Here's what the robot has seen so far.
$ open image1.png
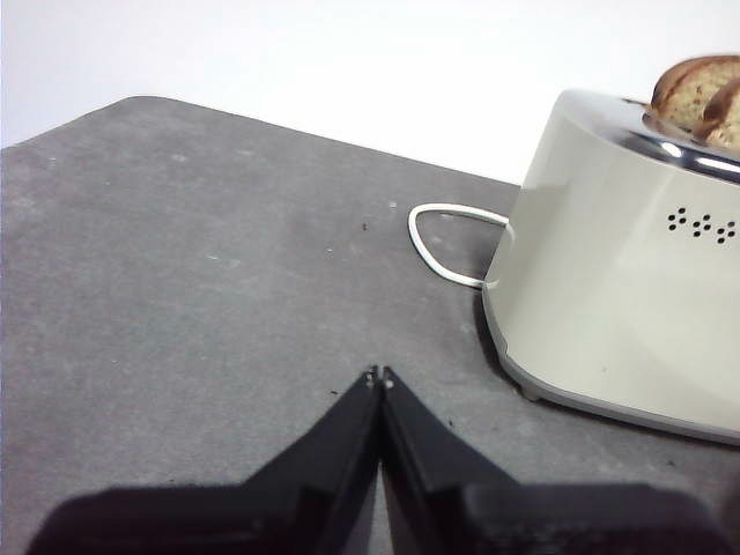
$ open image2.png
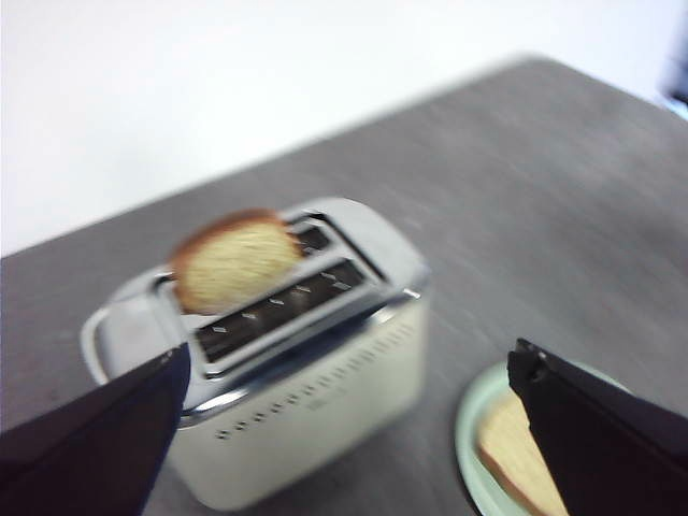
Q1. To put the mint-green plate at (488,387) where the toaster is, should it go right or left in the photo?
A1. Left

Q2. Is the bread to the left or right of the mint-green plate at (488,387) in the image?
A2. Left

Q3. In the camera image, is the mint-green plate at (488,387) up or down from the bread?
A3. Down

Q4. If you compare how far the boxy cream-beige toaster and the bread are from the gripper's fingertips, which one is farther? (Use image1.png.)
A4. The bread

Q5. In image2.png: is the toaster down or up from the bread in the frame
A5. Down

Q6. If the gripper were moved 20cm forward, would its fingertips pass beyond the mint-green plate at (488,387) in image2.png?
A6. No

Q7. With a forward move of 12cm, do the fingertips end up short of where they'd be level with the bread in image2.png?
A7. Yes

